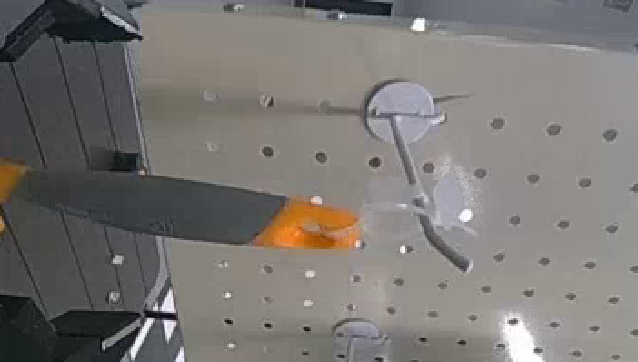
Prompt: Report the depth value at the spot at pixel (x=617, y=148). (in cm) Reply in plain English.
Response: The camera is 20.0 cm from the spot at pixel (x=617, y=148).

Prompt: Estimate how far from the lens the spot at pixel (x=315, y=319) is. (in cm) Reply in plain English.
Response: Its depth is about 28.4 cm.

Prompt: For my depth test, please say which of the spot at pixel (x=360, y=319) and the spot at pixel (x=319, y=115) is the farther object. Reply in plain English.
Response: The farther one is the spot at pixel (x=360, y=319).

Prompt: The spot at pixel (x=319, y=115) and the spot at pixel (x=395, y=235): distance in cm? Reply in plain English.
Response: About 8.9 cm, straight-line.

Prompt: what depth is the spot at pixel (x=262, y=10) at
(in cm) Reply in plain English.
Response: It's 18.5 cm away.

